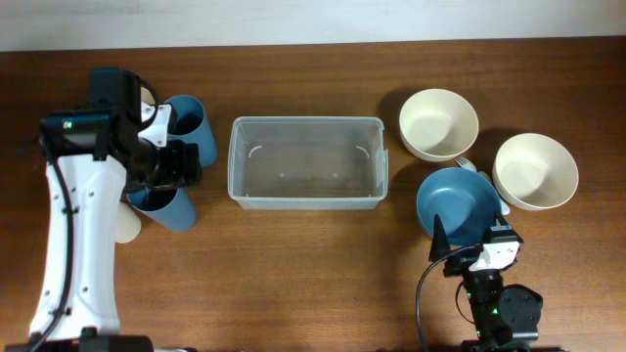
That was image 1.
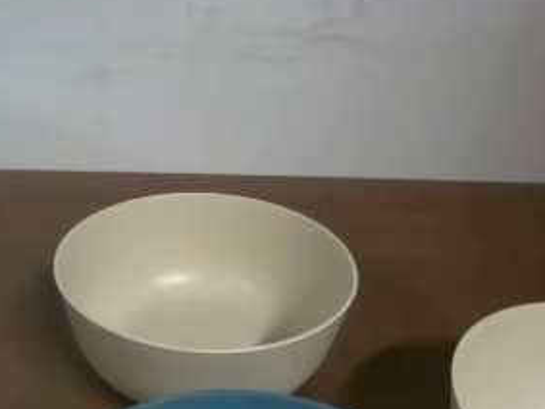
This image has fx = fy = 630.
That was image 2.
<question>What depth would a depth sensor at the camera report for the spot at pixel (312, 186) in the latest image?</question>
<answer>0.63 m</answer>
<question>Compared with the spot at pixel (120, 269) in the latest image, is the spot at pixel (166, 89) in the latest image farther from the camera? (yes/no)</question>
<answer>yes</answer>
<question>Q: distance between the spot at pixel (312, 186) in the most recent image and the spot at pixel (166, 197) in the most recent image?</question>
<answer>0.24 m</answer>
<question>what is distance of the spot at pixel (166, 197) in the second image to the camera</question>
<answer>0.42 m</answer>
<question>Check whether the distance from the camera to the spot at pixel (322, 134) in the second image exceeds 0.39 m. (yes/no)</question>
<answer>yes</answer>
